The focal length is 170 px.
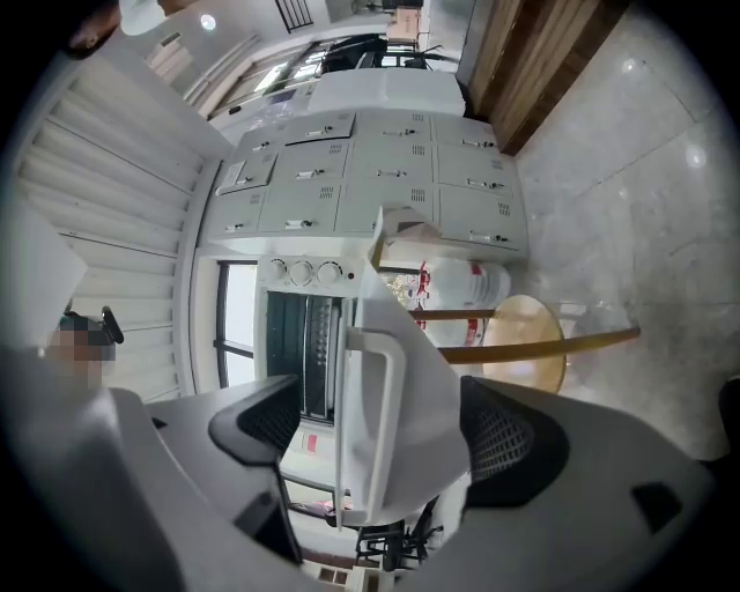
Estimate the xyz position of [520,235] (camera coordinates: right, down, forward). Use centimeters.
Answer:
(72.9, -30.3, 69.7)

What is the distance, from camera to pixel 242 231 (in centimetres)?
80.5

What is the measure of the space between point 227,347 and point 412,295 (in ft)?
6.523

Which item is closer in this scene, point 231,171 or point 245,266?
point 231,171

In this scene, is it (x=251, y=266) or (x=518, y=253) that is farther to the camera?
(x=251, y=266)

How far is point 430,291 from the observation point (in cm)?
100.4

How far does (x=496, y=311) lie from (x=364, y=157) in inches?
37.00

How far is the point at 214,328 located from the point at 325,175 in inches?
80.15

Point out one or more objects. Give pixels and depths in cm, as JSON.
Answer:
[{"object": "toaster oven door handle", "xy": [390, 399], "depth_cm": 12.7}]

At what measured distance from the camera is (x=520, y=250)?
69.9cm

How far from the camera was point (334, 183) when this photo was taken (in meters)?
0.766

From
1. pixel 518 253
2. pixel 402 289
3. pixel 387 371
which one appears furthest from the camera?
pixel 402 289

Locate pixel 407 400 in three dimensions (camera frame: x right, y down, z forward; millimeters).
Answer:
(29, 93, 141)

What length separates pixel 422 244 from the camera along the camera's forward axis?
0.773 meters

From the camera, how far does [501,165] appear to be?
0.702m

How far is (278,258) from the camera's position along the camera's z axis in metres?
0.350

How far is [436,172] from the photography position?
732 mm

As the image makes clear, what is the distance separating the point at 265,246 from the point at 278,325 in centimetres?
82.9
